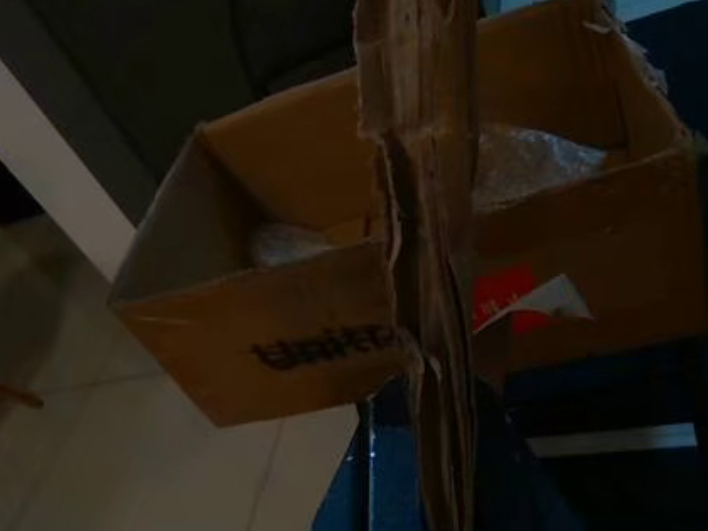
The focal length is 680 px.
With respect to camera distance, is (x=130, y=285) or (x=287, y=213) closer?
(x=130, y=285)

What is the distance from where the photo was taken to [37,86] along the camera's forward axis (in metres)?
1.016

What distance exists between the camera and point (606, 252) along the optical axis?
0.446 metres

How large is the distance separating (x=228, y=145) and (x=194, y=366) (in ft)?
0.946

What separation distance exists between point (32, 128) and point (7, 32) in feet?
0.450

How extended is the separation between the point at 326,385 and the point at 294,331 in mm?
70

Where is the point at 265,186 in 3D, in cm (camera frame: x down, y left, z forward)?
(-8.9, 10.0, 78.4)

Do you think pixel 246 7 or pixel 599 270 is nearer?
pixel 599 270

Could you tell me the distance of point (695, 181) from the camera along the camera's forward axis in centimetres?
41.2

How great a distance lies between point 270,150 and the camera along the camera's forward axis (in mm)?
758

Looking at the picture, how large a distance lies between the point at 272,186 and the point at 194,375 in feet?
0.914

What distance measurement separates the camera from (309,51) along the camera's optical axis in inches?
31.28

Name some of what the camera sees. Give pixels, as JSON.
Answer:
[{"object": "cardboard strip", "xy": [423, 154]}]

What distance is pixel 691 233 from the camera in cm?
43.6

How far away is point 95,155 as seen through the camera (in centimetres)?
108.9

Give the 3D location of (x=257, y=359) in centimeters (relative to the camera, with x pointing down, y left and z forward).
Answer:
(7.6, 7.8, 55.3)

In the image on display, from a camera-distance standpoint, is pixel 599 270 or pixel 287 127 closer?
pixel 599 270

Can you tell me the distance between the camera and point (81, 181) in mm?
1103
